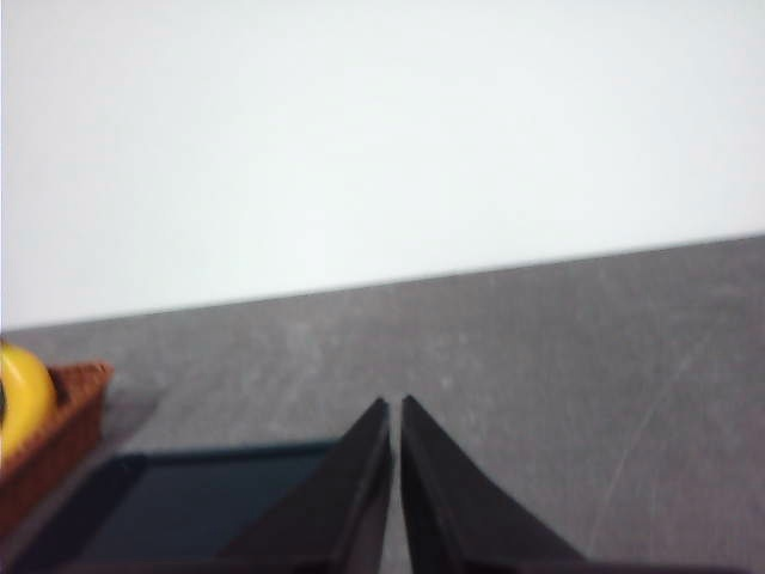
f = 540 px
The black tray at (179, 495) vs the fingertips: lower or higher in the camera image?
Lower.
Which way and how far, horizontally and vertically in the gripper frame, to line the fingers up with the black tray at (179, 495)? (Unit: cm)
Left by 17 cm and down by 24 cm.
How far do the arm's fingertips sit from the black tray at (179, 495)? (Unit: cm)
About 38 cm.
